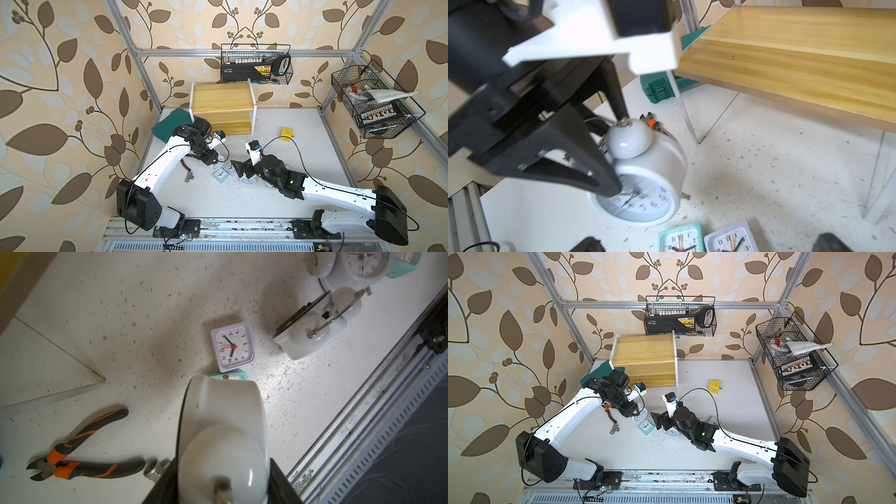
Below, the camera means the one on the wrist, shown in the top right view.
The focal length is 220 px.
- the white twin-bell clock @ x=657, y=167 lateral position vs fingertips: Left by 4 centimeters.
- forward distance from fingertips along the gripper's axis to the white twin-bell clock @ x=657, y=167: 8 centimeters.
